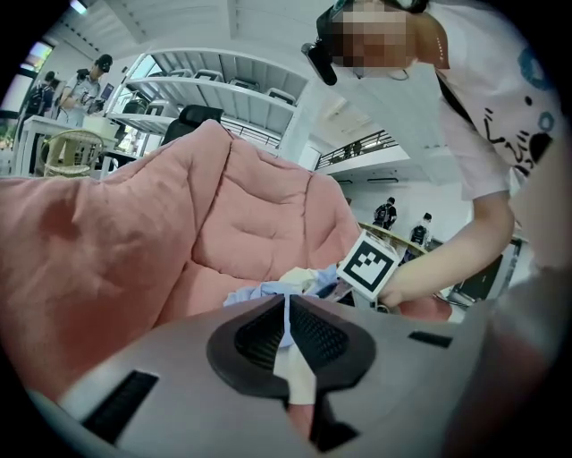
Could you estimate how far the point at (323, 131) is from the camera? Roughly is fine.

250 in

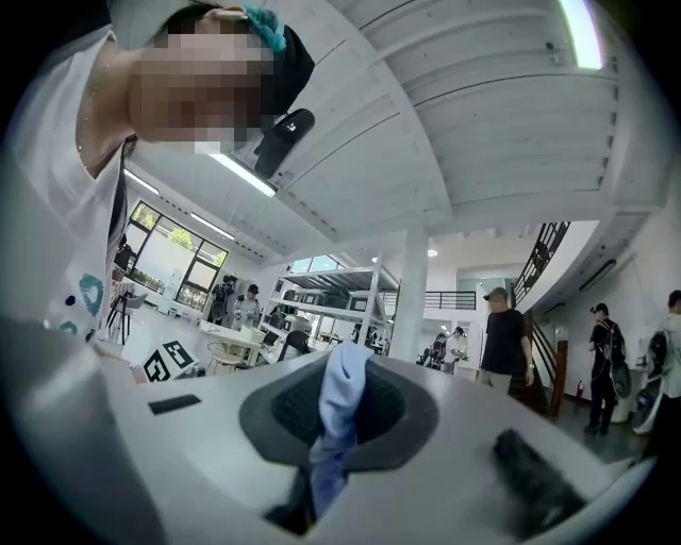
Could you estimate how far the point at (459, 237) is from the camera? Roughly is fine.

240 in

